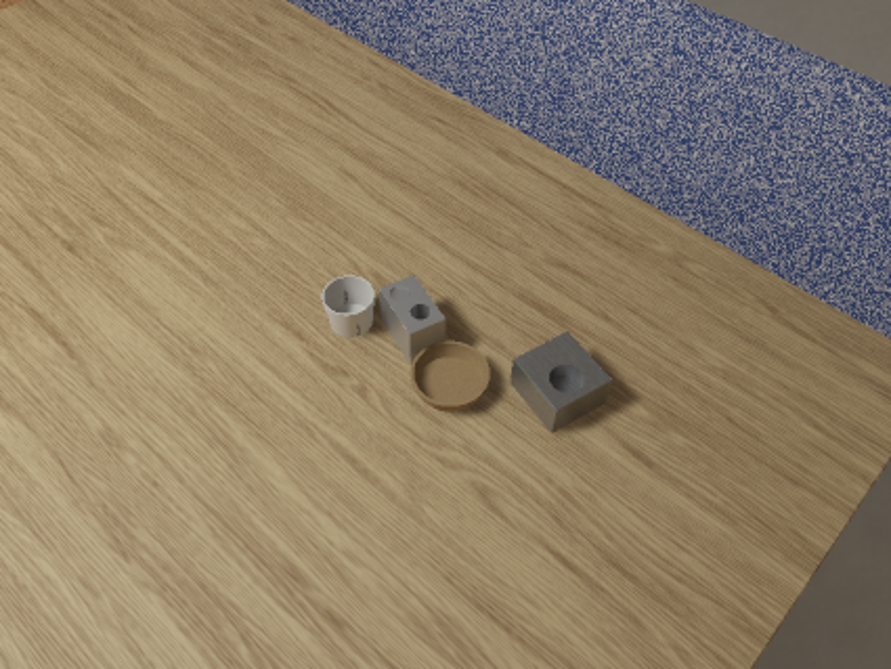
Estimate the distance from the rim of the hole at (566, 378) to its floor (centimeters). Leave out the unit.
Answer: 2.0
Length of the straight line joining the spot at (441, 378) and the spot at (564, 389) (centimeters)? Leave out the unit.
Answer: 12.5
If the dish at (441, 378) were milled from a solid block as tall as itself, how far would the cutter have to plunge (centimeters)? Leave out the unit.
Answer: 1.7
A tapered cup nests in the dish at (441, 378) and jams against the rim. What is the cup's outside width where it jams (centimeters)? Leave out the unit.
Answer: 7.3
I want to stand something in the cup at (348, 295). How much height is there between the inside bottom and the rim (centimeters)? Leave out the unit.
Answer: 3.9
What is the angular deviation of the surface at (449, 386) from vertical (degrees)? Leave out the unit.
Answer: 90
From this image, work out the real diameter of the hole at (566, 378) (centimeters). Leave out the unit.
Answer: 3.4
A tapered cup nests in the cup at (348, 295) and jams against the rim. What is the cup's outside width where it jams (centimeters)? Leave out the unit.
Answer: 5.1
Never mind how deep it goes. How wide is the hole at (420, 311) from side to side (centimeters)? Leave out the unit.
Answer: 2.1
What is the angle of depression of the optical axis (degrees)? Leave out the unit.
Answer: 52
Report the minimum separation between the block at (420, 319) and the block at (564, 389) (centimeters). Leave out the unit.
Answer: 7.8
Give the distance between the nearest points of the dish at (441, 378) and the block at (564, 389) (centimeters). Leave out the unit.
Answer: 2.2
